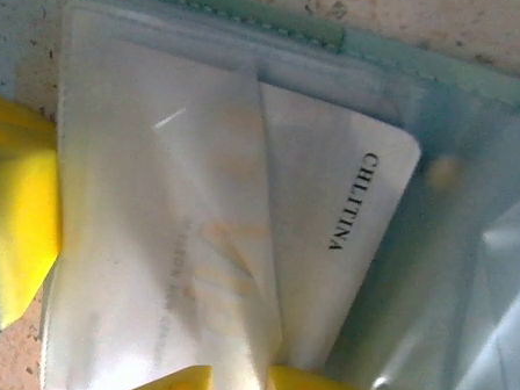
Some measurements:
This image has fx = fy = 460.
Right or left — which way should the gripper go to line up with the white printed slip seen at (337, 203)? right
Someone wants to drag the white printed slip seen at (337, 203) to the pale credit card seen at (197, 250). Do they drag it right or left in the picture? left
